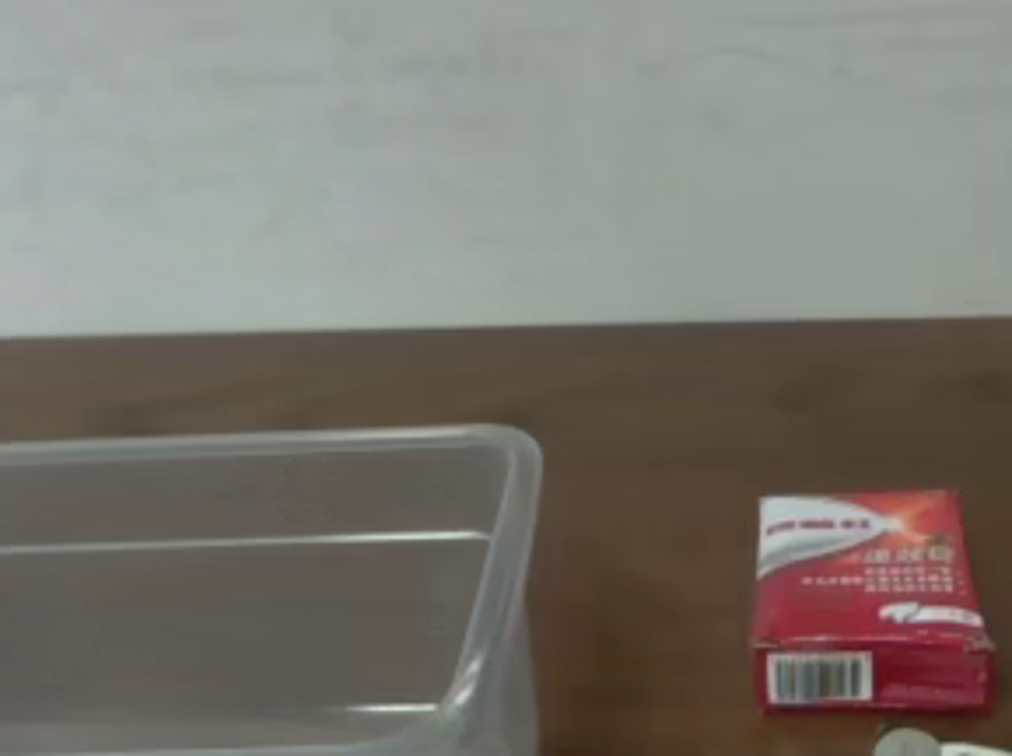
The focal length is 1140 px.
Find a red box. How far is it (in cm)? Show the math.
Location: (873, 642)
Opposite edges: (758, 602), (978, 602)
Span in the image = 978 − 758 = 220 px
Actual span ≈ 6.6 cm
Distance = focal length × actual span / span in the image = 1140 × 6.6 / 220 = 34.2 cm
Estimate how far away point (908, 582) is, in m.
0.349
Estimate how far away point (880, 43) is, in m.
0.532
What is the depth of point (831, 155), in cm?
56.1
